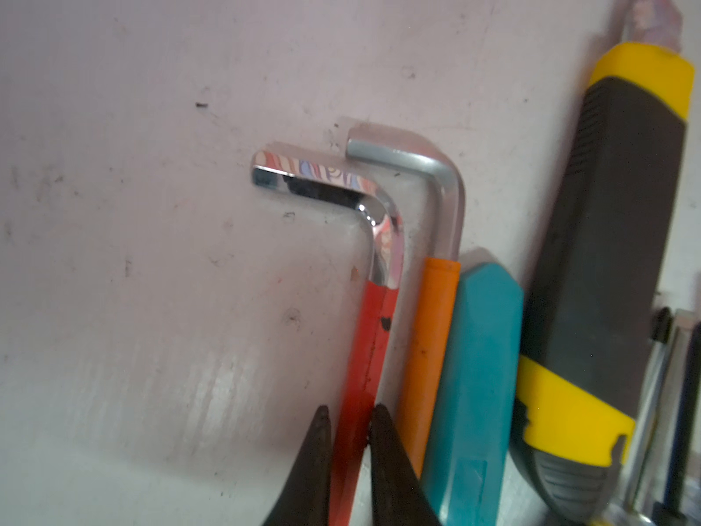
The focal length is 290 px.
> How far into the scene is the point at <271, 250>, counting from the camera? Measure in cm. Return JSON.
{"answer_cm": 9.6}
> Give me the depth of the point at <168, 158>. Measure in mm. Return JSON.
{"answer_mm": 91}
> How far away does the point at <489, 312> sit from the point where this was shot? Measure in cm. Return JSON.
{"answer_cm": 9.6}
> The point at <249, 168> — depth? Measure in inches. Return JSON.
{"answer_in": 3.7}
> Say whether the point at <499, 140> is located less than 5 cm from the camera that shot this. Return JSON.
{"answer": false}
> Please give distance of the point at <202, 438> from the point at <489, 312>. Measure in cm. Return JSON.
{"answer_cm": 10.3}
